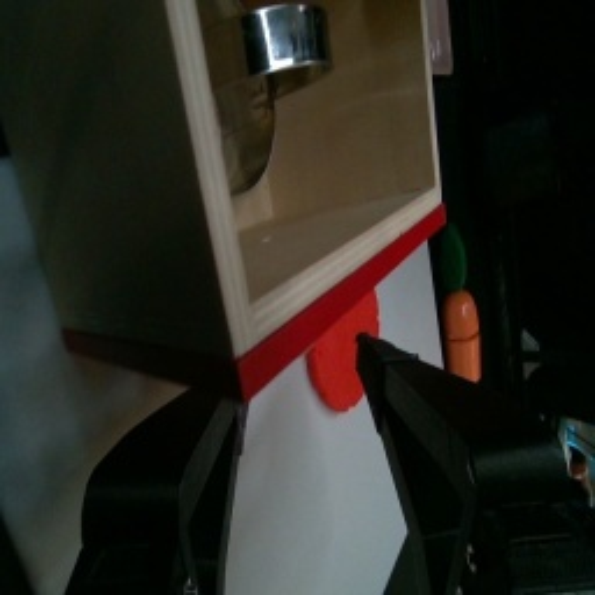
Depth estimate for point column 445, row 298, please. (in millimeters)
Depth: 385 millimeters.
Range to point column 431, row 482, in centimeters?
Roughly 10.8 centimeters.
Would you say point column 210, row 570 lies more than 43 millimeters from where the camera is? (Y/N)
Y.
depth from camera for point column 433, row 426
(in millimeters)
The camera is 86 millimeters from point column 433, row 426.
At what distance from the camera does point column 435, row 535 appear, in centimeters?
I'd estimate 10.0 centimeters.
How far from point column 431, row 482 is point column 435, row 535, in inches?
Straight line: 0.5 inches.
